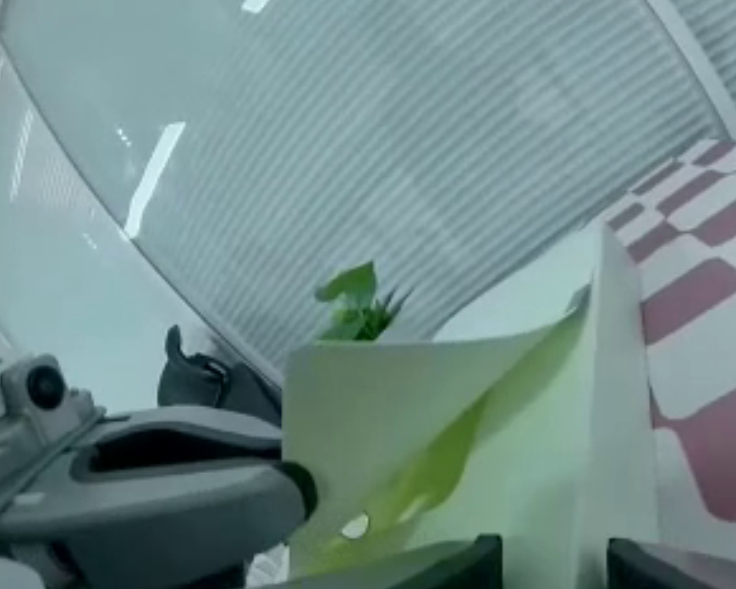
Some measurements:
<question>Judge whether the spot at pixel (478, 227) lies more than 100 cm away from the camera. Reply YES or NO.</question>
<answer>NO</answer>
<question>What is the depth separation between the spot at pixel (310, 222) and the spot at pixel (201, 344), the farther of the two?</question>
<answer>Around 21.6 cm, I think.</answer>
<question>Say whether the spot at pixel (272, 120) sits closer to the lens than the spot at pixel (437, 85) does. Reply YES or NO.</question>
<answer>NO</answer>
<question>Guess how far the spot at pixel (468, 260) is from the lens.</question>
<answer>70.4 cm.</answer>
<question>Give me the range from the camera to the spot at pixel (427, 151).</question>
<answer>Its depth is about 66.4 cm.</answer>
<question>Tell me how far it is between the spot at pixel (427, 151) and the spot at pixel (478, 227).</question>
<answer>About 15.9 cm.</answer>
